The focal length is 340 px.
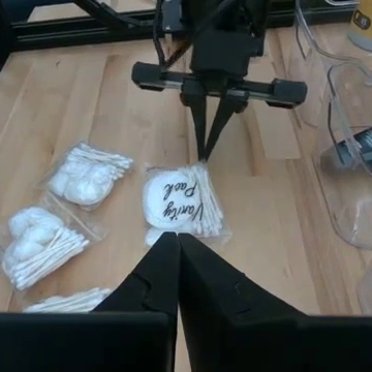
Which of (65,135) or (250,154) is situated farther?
(65,135)

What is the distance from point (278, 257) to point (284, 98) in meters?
0.16

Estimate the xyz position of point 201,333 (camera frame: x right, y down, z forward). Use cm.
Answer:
(0.3, 3.2, 7.3)

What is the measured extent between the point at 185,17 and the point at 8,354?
0.64 meters

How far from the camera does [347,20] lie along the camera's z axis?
1.981 feet

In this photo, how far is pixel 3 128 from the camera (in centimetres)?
47.6

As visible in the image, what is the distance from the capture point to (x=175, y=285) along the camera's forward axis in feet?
0.23

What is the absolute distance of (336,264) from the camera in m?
0.34

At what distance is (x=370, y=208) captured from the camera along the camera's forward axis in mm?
375

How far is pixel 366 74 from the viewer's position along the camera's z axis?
495 mm

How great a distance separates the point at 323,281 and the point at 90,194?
0.25 meters

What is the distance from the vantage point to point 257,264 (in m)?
0.34

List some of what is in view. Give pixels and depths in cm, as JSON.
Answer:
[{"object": "packet", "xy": [179, 201], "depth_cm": 35.2}]

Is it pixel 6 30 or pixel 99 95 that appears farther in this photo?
pixel 6 30

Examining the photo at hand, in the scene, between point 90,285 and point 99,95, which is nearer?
point 90,285

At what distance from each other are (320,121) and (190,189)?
8.00 inches

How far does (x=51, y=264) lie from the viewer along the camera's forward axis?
32.3 cm

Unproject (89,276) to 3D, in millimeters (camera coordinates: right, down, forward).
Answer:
(-99, 92, 331)
